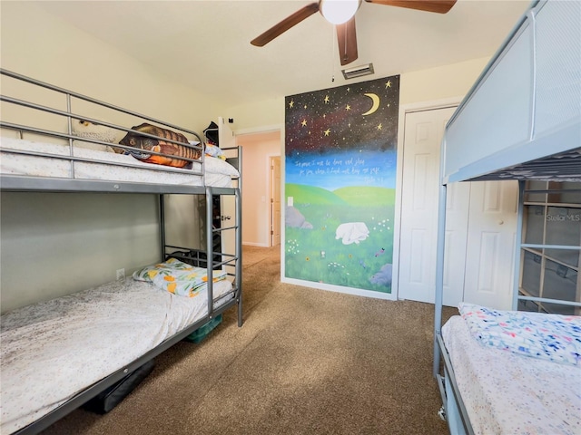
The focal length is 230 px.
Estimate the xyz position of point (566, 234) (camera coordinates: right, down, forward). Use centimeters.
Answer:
(211, 13, 175)

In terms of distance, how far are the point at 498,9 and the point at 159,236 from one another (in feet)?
11.1

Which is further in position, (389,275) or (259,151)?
(259,151)

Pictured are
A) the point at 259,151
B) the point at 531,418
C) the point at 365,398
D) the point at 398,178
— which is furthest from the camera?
the point at 259,151

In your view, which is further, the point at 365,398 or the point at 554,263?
the point at 554,263

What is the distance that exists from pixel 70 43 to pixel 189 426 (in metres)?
2.73

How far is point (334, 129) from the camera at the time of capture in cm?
273

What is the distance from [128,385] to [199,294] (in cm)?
62

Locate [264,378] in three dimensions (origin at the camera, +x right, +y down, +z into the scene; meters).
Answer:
(-0.17, 1.05, 1.49)

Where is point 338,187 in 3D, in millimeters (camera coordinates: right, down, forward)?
(578, -369, 2771)

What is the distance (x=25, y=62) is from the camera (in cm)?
153

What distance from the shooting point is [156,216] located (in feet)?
8.07

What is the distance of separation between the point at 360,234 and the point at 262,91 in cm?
210

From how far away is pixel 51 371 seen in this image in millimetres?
958

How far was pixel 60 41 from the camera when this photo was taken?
66.7 inches

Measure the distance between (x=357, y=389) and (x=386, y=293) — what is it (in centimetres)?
143

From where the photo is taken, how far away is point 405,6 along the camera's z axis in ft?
4.03

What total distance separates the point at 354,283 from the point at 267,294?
42.1 inches

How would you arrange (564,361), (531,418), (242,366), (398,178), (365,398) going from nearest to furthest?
(531,418) → (564,361) → (365,398) → (242,366) → (398,178)

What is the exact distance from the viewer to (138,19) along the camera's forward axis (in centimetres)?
169

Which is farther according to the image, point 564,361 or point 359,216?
point 359,216

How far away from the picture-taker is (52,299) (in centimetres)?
167

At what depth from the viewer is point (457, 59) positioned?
85.0 inches
